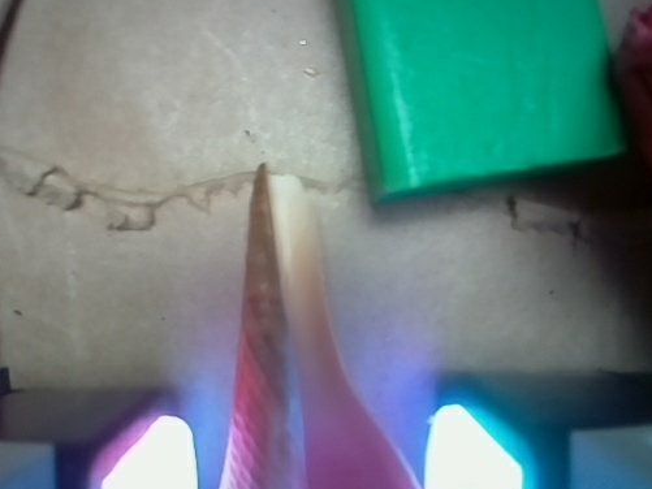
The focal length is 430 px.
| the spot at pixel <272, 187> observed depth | 6 cm |
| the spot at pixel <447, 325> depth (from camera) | 6 cm |
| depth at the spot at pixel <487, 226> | 6 cm |
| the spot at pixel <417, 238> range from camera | 6 cm |
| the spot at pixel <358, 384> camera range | 6 cm |
